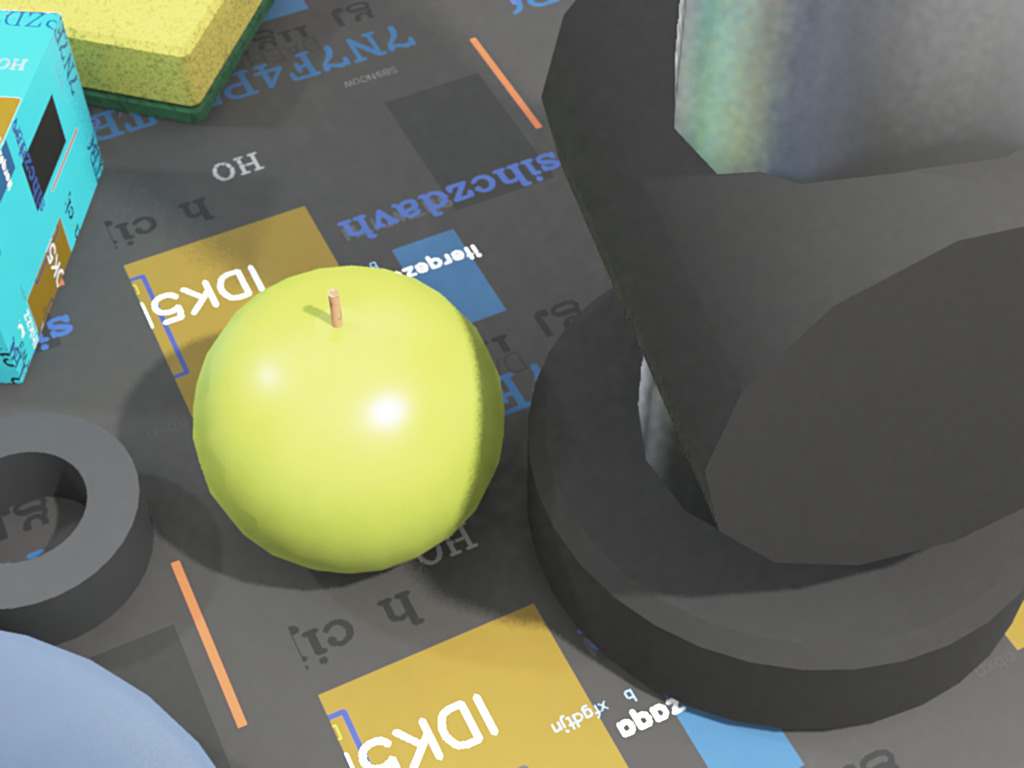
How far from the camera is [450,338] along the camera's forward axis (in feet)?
1.12

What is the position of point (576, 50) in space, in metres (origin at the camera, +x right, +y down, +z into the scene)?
(0.013, -0.067, 0.307)

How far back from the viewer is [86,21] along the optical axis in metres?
0.46

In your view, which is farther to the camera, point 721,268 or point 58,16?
point 58,16

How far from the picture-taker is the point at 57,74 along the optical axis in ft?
1.37

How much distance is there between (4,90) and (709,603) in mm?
225

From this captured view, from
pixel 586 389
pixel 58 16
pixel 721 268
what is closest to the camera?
pixel 721 268

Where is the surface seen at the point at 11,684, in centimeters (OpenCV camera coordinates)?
(-10.9, 6.5, 33.2)

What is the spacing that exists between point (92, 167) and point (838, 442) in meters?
0.27

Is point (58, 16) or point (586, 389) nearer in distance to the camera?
point (586, 389)

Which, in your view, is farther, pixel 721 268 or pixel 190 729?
pixel 190 729

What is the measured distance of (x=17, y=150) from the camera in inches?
15.53

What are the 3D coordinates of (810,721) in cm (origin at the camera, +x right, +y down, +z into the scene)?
(6.6, 7.5, 33.8)

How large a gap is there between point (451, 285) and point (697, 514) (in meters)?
0.12

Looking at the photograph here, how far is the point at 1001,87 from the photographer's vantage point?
234mm

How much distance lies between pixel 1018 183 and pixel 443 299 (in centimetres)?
14.8

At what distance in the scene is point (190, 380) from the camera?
41.0 cm

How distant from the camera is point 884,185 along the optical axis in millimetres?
246

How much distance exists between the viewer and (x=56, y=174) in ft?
1.39

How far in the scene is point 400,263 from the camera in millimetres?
437

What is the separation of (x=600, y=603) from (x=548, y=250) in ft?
0.44

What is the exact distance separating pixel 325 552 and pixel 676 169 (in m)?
0.12

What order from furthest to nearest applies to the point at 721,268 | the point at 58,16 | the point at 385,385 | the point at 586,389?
the point at 58,16 > the point at 586,389 > the point at 385,385 > the point at 721,268
